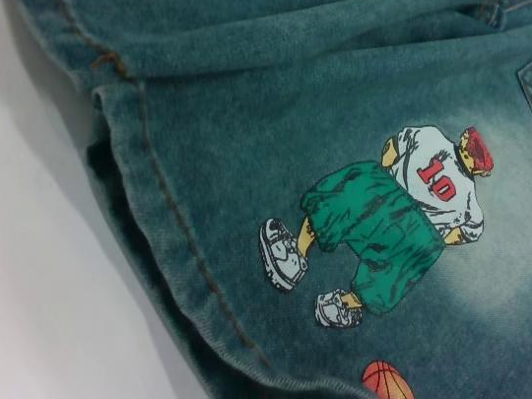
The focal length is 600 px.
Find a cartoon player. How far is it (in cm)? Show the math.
Pixel: (404, 207)
Edge pixels: (345, 167), (424, 272)
Size in pixels = sqrt((424 - 345)^2 + (272 - 167)^2) = 131 px
Actual size ≈ 5.6 cm
Depth = focal length * actual size / size in pixels = 600 * 5.6 / 131 = 25.6 cm
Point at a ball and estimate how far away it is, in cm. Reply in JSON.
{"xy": [381, 378], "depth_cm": 21.9}
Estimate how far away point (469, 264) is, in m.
0.270
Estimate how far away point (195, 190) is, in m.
0.195
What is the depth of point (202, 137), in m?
0.202
